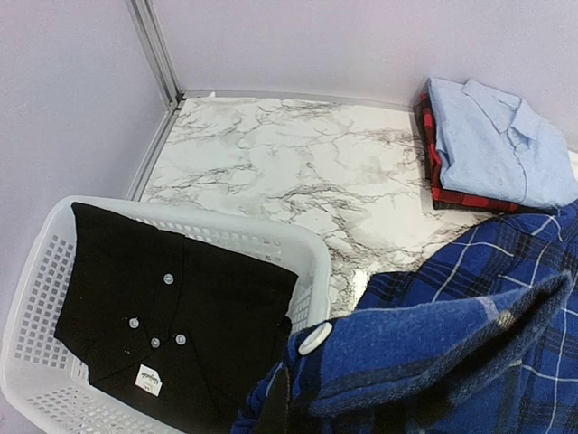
* **depth reading for the spot at (159, 178):** 44 centimetres
* **the spot at (131, 299) z distance from camera:** 31 centimetres
* **the spot at (359, 302) distance to camera:** 33 centimetres
* **3D dist the spot at (359, 302) to the spot at (131, 299):** 27 centimetres
* **the spot at (163, 374) z-depth:** 29 centimetres
* **Euclidean the spot at (499, 172)–the spot at (445, 204):** 9 centimetres
